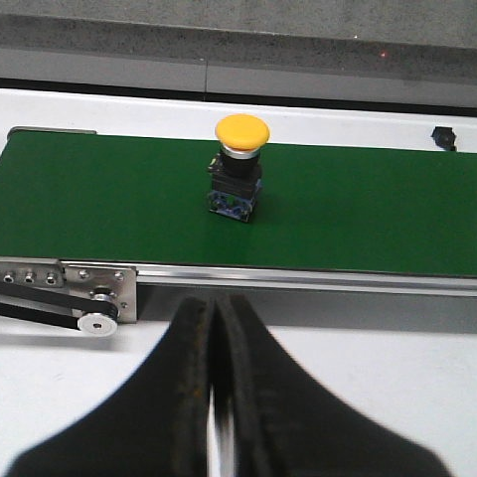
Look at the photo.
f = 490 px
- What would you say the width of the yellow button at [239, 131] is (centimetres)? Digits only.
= 3.6
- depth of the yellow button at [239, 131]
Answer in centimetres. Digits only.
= 33.1
